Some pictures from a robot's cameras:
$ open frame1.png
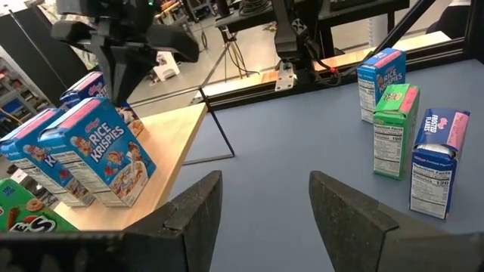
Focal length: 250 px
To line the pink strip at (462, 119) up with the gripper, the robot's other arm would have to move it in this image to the left.
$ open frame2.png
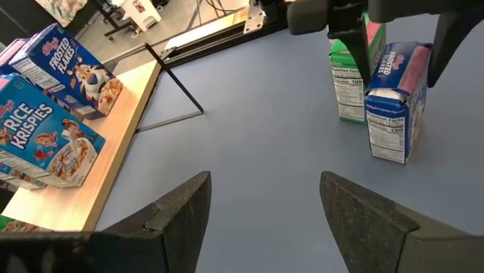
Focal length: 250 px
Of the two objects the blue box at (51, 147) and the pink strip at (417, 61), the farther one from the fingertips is the blue box.
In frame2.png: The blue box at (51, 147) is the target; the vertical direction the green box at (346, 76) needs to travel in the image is down.
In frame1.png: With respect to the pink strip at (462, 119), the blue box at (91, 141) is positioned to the left in the frame.
